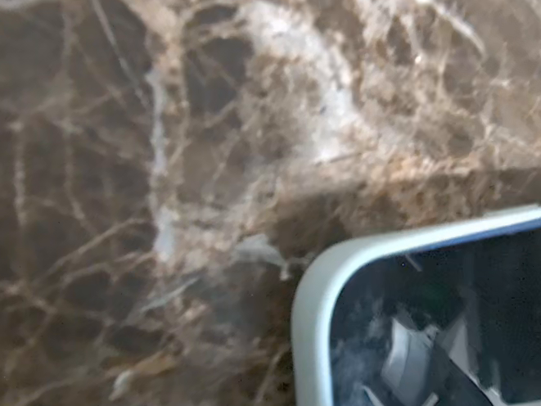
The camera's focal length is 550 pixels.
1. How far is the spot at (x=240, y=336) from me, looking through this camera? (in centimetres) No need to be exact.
10
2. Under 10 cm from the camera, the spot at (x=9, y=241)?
yes
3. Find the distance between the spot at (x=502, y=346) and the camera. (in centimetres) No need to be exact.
11
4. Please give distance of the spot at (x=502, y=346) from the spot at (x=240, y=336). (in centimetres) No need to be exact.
6
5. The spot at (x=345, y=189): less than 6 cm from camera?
no
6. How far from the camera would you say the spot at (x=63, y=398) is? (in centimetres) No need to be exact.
8
